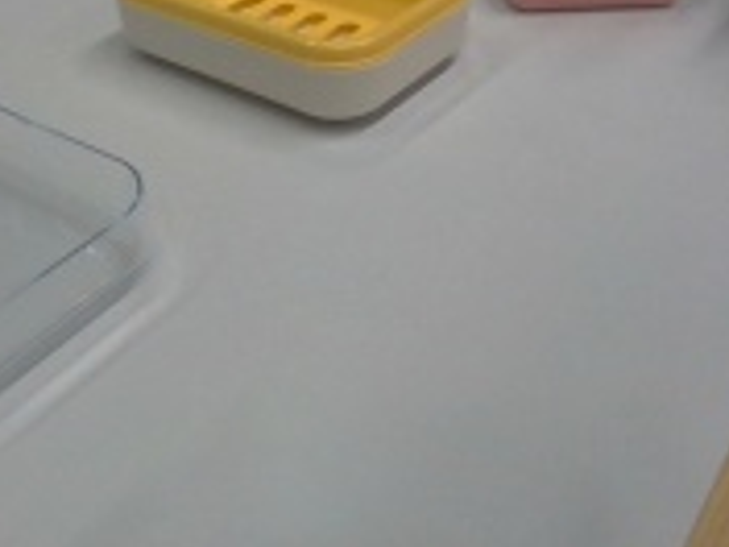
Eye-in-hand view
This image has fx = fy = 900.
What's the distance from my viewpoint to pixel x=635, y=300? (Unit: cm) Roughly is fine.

Estimated at 27cm.

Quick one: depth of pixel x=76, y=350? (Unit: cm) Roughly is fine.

Roughly 25cm from the viewpoint.

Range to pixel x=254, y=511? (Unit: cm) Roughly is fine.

Somewhere near 21cm.

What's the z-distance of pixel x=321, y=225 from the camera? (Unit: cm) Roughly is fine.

About 29cm.

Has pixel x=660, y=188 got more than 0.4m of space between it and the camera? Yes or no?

no

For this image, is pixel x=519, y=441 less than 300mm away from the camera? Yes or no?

yes

